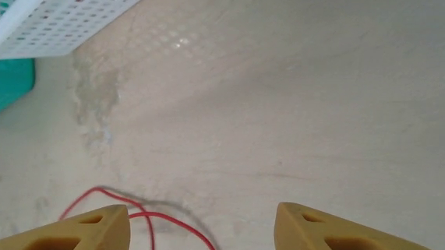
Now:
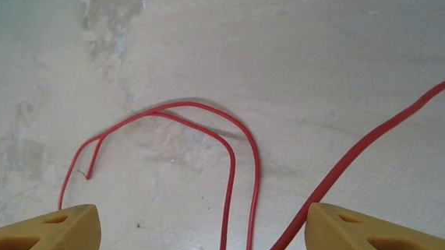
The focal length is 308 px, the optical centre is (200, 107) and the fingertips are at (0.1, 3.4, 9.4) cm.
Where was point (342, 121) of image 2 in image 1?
[289, 167]
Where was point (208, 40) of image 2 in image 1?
[172, 116]
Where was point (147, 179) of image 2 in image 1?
out of view
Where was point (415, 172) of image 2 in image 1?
[358, 205]
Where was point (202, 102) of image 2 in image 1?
[177, 172]
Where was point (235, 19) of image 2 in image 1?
[189, 94]
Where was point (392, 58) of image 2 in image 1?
[313, 103]
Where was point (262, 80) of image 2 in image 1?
[219, 143]
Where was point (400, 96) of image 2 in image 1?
[329, 136]
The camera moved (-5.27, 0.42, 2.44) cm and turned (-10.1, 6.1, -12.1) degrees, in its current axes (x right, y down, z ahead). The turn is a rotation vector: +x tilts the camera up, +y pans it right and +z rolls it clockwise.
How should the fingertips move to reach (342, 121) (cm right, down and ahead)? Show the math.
In image 1: (289, 167)
Lens distortion: small
Corrected for the turn = (289, 167) rotated by (10.1, -6.1, 12.1) degrees = (245, 125)
Shift in x = 245 - 342 = -97 px
Pixels from centre = 245 - 200 = 45 px
Depth = (focal length * move right - pixels from centre * move ahead) / shift = (308 * (-5.27) - 45 * 2.44) / (-97) = (-1623.16 - 109.8) / (-97) = -1732.96 / (-97) = 17.9 cm
Right of the camera = (x - centre x) * depth / focal length = (342 - 200) * 17.9 / 308 = 8.3 cm
Down from the camera = (y - centre y) * depth / focal length = (121 - 107) * 17.9 / 308 = 0.8 cm
Offset = (right, down, depth) - fingertips = (8.3, 0.8, 17.9) - (0.1, 3.4, 9.4) = (8.2, -2.6, 8.5) cm
Is that point where the fingertips would close? no
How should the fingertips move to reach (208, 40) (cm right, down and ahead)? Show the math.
In image 1: (172, 116)
Lens distortion: small
Corrected for the turn = (172, 116) rotated by (10.1, -6.1, 12.1) degrees = (143, 52)
Shift in x = 143 - 208 = -65 px
Pixels from centre = 143 - 200 = -57 px
Depth = (focal length * move right - pixels from centre * move ahead) / shift = (308 * (-5.27) - (-57) * 2.44) / (-65) = (-1623.16 - (-139.08)) / (-65) = -1484.08 / (-65) = 22.8 cm
Right of the camera = (x - centre x) * depth / focal length = (208 - 200) * 22.8 / 308 = 0.6 cm
Down from the camera = (y - centre y) * depth / focal length = (40 - 107) * 22.8 / 308 = -5.0 cm
Offset = (right, down, depth) - fingertips = (0.6, -5.0, 22.8) - (0.1, 3.4, 9.4) = (0.5, -8.4, 13.4) cm
Is that point where the fingertips would close? no
